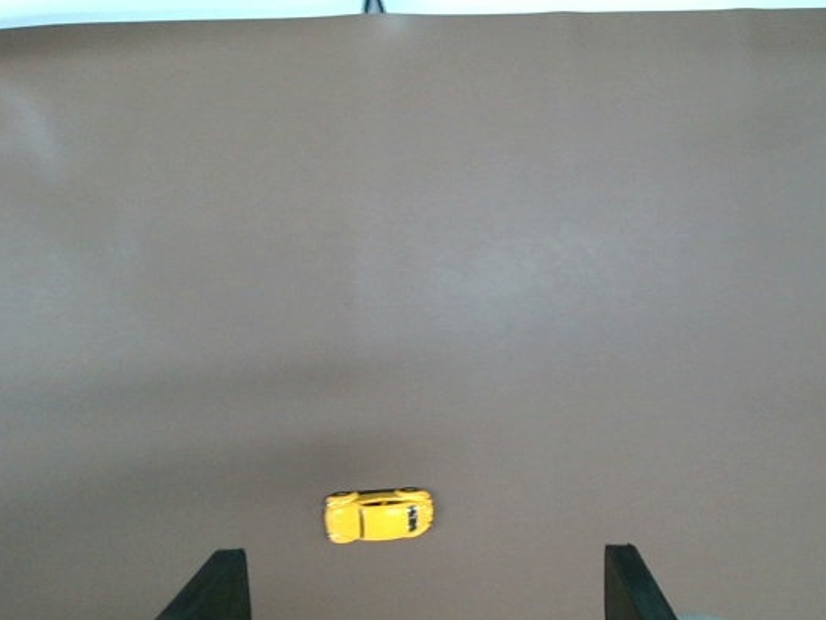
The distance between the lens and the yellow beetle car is 584 millimetres.
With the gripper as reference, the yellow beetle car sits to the left.
